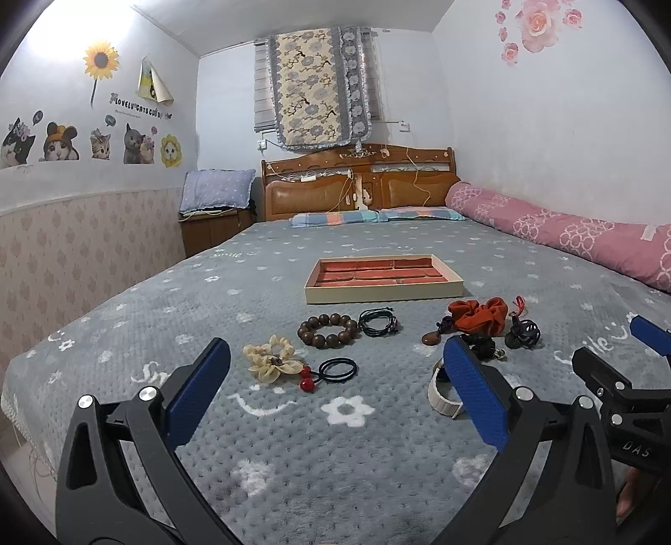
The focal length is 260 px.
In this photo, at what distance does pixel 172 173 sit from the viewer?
182.7 centimetres

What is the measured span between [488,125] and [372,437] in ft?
6.731

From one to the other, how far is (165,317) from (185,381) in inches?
18.87

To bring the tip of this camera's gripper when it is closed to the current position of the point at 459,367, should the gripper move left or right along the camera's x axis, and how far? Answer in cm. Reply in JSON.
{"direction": "right", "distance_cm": 5.3}

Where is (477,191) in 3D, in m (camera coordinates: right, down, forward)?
(1.080, -0.579, 1.708)

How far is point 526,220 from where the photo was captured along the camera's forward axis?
1.022 m

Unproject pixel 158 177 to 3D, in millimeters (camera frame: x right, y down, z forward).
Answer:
(-1416, -720, 1627)

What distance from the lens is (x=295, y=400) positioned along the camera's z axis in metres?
0.253

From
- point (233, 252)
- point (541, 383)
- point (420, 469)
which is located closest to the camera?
point (420, 469)

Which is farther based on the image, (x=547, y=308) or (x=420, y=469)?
(x=547, y=308)

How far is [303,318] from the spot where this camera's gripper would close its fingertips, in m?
0.341

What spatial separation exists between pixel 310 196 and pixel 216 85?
166.5 centimetres

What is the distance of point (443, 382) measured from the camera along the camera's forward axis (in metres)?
0.262

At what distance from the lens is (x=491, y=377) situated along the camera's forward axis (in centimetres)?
7.6

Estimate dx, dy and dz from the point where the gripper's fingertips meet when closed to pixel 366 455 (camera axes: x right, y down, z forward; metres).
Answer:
(0.027, 0.127, 0.048)

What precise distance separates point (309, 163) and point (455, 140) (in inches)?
55.04

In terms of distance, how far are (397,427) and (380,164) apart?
227.8cm

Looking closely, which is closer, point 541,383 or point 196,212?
point 541,383

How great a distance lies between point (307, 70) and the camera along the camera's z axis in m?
1.909

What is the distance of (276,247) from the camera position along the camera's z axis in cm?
113.0

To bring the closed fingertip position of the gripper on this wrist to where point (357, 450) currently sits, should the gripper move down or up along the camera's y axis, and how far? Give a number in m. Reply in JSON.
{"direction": "down", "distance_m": 0.125}

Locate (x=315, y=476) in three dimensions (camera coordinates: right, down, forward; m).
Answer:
(-0.016, 0.168, 0.159)

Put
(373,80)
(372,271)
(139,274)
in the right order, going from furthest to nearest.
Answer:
(373,80), (139,274), (372,271)

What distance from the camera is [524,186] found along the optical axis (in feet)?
3.999

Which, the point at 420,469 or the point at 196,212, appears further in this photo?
the point at 196,212

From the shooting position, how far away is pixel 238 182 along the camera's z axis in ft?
6.647

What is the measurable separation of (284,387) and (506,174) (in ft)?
5.949
